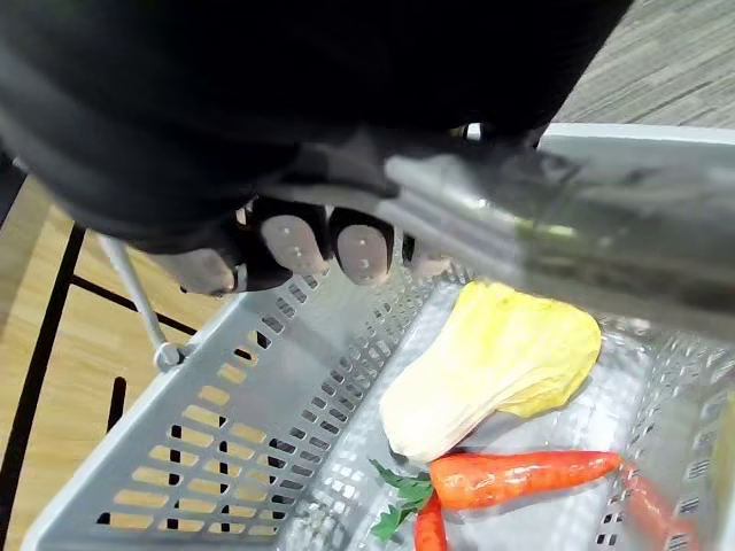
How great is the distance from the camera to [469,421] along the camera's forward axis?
25.2 centimetres

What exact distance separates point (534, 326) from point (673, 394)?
10.3cm

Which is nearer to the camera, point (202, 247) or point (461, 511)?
point (202, 247)

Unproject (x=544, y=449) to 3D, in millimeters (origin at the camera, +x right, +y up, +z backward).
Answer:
(133, -115, -248)

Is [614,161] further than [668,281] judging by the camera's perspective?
Yes

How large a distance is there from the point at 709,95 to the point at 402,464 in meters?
1.066

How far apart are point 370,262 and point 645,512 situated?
7.02 inches

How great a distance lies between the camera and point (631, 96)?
844mm

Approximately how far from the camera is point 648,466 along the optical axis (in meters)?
0.173

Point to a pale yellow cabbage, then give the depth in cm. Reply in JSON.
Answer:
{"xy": [494, 367], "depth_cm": 27.0}

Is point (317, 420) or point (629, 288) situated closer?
point (629, 288)

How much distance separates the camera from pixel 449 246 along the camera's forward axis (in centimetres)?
6.5

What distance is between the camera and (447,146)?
6.2cm

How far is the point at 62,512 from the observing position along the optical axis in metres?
0.181

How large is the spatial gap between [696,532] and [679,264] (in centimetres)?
13.4

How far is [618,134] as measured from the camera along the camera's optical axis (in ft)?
0.537

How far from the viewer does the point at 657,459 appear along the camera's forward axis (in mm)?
164

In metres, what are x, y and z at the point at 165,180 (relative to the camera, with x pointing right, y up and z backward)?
(-0.033, 0.018, -0.059)
